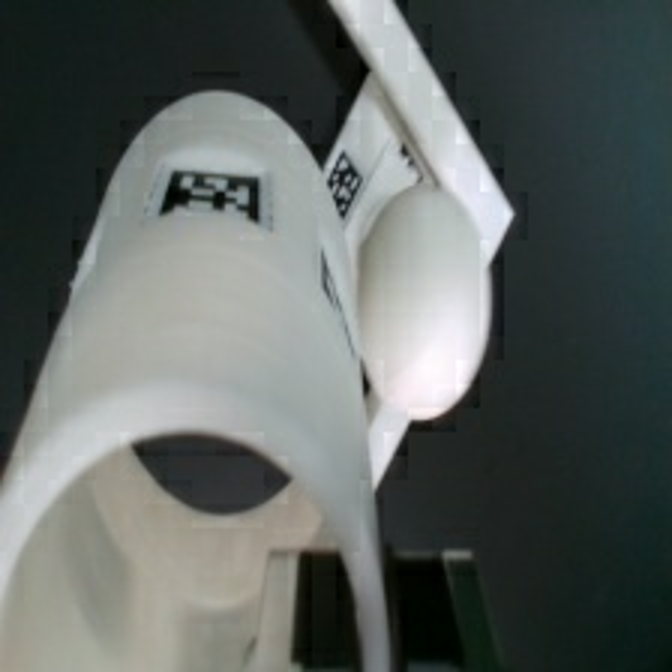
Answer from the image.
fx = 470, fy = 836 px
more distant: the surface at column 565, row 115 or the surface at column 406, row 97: surface at column 565, row 115
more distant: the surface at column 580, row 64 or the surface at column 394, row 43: surface at column 580, row 64
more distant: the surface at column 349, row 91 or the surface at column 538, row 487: surface at column 538, row 487
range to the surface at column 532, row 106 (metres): 0.335
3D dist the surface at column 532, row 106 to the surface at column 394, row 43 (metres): 0.113
